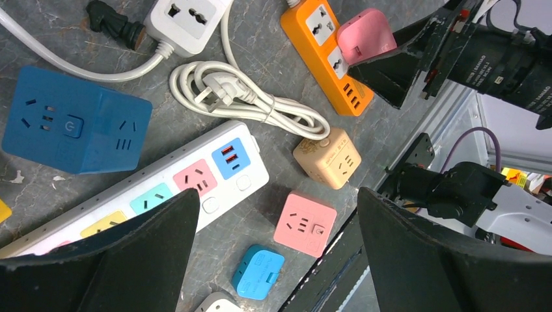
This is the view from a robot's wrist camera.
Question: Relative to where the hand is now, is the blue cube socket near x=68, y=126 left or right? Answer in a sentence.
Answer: Relative to the end effector, the blue cube socket near x=68, y=126 falls on the left.

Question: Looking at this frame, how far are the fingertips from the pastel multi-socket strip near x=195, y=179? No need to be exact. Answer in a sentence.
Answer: The pastel multi-socket strip near x=195, y=179 lies roughly 15 centimeters from the fingertips.

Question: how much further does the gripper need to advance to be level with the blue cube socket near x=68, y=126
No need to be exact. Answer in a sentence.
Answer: Counting only the direction the gripper points, the blue cube socket near x=68, y=126 is ahead of the jaw tips by 5 centimeters.

